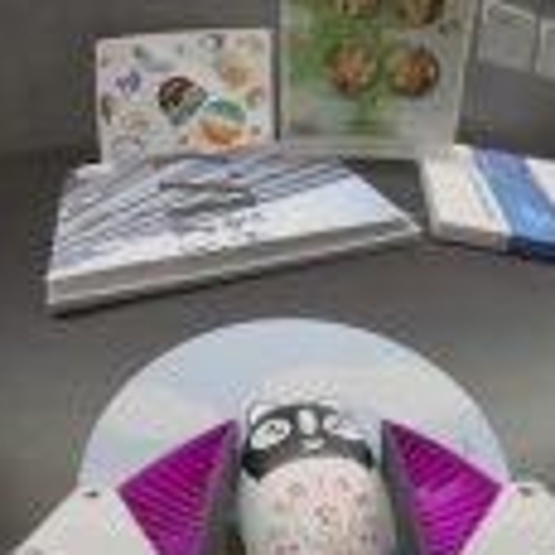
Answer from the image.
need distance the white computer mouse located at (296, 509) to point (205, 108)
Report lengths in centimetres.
44.1 centimetres
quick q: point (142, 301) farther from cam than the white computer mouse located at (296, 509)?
yes
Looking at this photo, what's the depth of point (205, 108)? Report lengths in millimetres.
464 millimetres
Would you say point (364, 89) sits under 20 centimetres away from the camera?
no
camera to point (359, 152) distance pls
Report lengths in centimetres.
47.3 centimetres
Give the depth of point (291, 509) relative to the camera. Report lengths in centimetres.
13.9 centimetres
